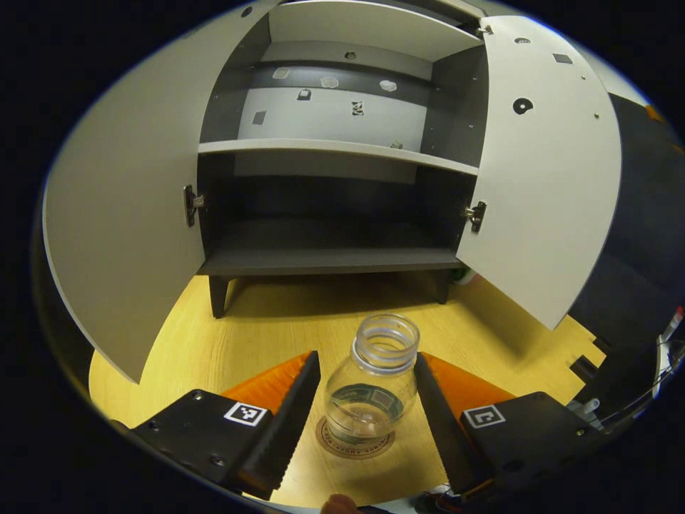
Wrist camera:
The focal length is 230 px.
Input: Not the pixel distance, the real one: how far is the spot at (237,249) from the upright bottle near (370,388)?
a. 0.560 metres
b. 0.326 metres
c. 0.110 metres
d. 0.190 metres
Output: b
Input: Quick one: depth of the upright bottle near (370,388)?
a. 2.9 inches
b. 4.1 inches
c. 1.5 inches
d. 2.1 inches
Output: b
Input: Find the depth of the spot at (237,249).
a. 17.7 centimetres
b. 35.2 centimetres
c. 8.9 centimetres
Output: b
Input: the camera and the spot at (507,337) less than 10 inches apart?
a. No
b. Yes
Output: a
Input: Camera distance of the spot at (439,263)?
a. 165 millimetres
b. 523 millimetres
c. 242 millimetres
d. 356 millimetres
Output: d
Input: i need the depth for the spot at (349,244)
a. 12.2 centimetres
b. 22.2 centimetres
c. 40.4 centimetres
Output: c
